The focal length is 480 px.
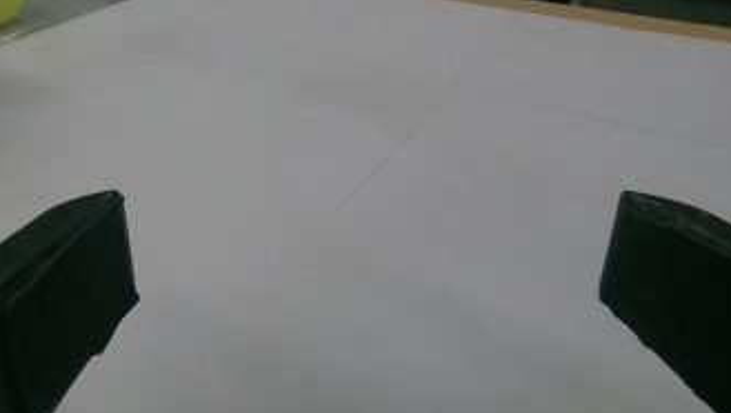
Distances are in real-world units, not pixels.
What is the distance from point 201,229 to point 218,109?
0.330 feet

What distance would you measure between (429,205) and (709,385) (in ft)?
0.459

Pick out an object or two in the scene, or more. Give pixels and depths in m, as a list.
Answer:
- tray (45, 12): 0.372 m

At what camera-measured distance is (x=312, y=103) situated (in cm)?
27.6

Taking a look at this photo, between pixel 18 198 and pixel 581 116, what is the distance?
0.931 ft

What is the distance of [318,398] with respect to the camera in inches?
5.61

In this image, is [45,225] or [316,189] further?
[316,189]

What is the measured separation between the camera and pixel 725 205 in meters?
0.215

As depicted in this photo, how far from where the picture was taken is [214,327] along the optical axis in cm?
16.0

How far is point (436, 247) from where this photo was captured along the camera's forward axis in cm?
19.1

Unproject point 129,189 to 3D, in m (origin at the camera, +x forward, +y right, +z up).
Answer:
(0.213, -0.108, 0.008)

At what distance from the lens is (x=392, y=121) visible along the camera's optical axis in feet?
0.861

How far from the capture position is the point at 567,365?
0.155m

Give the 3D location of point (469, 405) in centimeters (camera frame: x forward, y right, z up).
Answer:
(14.3, 3.0, -5.7)

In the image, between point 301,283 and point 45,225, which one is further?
point 301,283

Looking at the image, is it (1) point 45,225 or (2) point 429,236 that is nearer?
(1) point 45,225

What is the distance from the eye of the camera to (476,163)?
0.768ft

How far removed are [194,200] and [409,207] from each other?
9.4 centimetres
